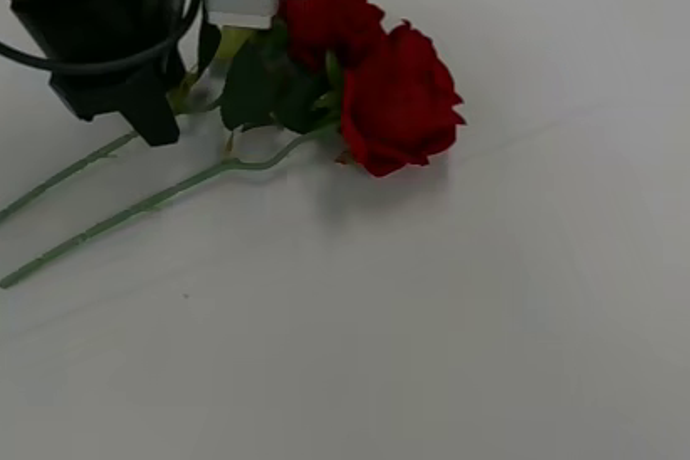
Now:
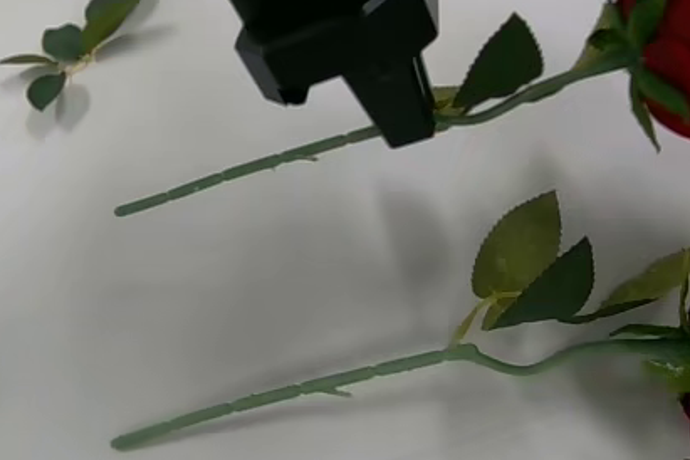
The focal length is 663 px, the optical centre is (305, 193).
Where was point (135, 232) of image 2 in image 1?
[19, 121]
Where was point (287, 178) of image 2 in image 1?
hidden
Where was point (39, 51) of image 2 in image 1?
out of view
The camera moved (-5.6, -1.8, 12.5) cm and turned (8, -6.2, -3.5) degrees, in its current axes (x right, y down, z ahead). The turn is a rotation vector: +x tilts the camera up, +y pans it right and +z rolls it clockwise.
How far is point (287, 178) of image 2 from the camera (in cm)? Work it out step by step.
In image 1: hidden, so can't triangulate
Estimated depth ≈ 37.8 cm
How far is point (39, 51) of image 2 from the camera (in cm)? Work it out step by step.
In image 1: out of view, so can't triangulate
Estimated depth ≈ 51.2 cm
